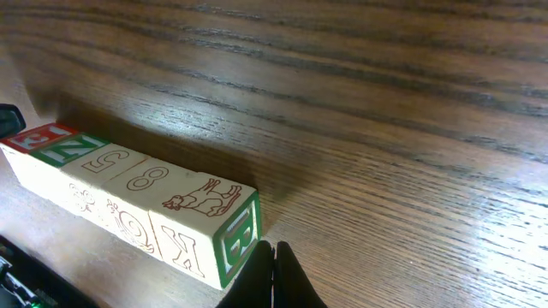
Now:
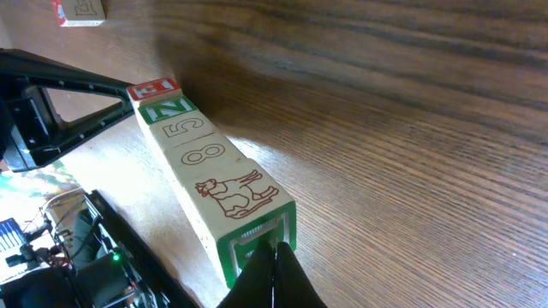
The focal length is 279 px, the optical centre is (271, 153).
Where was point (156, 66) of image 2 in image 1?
[24, 91]
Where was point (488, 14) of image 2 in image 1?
[350, 33]
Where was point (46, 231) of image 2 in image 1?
out of view
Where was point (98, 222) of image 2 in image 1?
[6, 272]
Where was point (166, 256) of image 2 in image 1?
[97, 294]
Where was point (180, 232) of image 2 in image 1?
[104, 269]
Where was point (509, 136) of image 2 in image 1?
[389, 154]
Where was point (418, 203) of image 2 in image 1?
[323, 223]
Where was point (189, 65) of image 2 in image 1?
[62, 90]
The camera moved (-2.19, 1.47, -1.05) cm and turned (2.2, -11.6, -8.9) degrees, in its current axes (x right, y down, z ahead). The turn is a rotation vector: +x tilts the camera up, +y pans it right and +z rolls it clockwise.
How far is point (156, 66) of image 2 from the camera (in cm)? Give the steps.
Same point in image 1: (24, 91)
Lens distortion: small
Without the rotation = (24, 91) rotated by (-2.2, 11.6, 8.9) degrees = (121, 81)
Disparity in x = 121 - 156 = -35 px
Pixels from centre = 121 - 271 = -150 px
Depth = (focal length × move right - pixels from centre × move ahead) / disparity = (279 × (-2.19) - (-150) × (-1.05)) / (-35) = (-611.01 - 157.5) / (-35) = -768.51 / (-35) = 22.0 cm
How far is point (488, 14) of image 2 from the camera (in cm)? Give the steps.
Same point in image 1: (350, 33)
Lens distortion: small
Without the rotation = (350, 33) rotated by (-2.2, 11.6, 8.9) degrees = (433, 55)
Disparity in x = 433 - 488 = -55 px
Pixels from centre = 433 - 271 = 162 px
Depth = (focal length × move right - pixels from centre × move ahead) / disparity = (279 × (-2.19) - 162 × (-1.05)) / (-55) = (-611.01 - (-170.1)) / (-55) = -440.91 / (-55) = 8.0 cm
